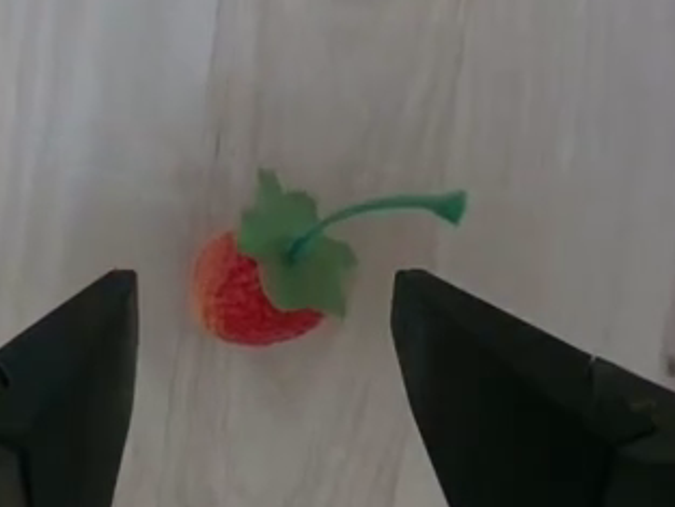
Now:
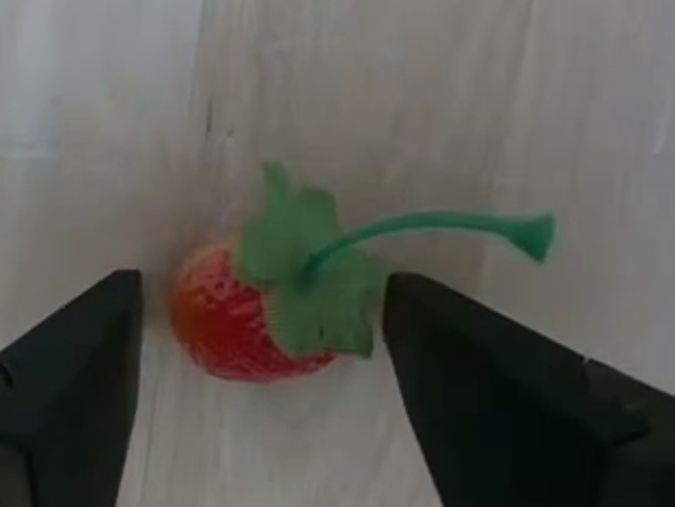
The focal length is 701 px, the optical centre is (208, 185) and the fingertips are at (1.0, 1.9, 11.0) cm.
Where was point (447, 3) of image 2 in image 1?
[397, 52]
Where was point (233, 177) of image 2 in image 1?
[236, 187]
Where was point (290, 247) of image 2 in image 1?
[279, 232]
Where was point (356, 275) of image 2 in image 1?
[334, 253]
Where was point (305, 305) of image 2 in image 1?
[291, 272]
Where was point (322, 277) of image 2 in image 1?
[305, 255]
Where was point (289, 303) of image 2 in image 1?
[279, 271]
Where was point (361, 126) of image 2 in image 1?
[334, 145]
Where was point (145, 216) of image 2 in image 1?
[167, 218]
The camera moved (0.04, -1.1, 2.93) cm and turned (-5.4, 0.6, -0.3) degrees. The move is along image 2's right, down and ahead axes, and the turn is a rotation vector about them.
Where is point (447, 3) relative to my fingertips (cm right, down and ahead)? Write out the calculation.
Same point in image 1: (397, 52)
Lens distortion: small
With the camera's turn undone = (397, 52) rotated by (5.4, -0.6, 0.3) degrees = (394, -16)
Parallax in x = 394 − 447 = -53 px
Pixels from centre = 394 − 208 = 186 px
Depth = (focal length × move right − pixels from centre × move ahead) ÷ parallax = (701 × 0.04 − 186 × 2.93) ÷ (-53) = (28.04 − 544.98) ÷ (-53) = -516.94 ÷ (-53) = 9.8 cm
Right of the camera = (x − centre x) × depth ÷ focal length = (447 − 208) × 9.8 ÷ 701 = 3.3 cm
Down from the camera = (y − centre y) × depth ÷ focal length = (3 − 185) × 9.8 ÷ 701 = -2.5 cm
From the fingertips = (right, down, depth) − fingertips = (3.3, -2.5, 9.8) − (1.0, 1.9, 11.0) = (2.3, -4.4, -1.2) cm
If I closed now, would that point be between the fingertips? no
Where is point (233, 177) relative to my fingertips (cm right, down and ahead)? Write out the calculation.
Same point in image 1: (236, 187)
Lens distortion: small
With the camera's turn undone = (236, 187) rotated by (5.4, -0.6, 0.3) degrees = (229, 121)
Parallax in y = 121 − 177 = -56 px
Pixels from centre = 121 − 185 = -64 px
Depth = (focal length × move down − pixels from centre × move ahead) ÷ parallax = (701 × (-1.1) − (-64) × 2.93) ÷ (-56) = (-771.1 − (-187.52)) ÷ (-56) = -583.58 ÷ (-56) = 10.4 cm
Right of the camera = (x − centre x) × depth ÷ focal length = (233 − 208) × 10.4 ÷ 701 = 0.4 cm
Down from the camera = (y − centre y) × depth ÷ focal length = (177 − 185) × 10.4 ÷ 701 = -0.1 cm
From the fingertips = (right, down, depth) − fingertips = (0.4, -0.1, 10.4) − (1.0, 1.9, 11.0) = (-0.6, -2.0, -0.6) cm
If I closed now, would that point be between the fingertips? no
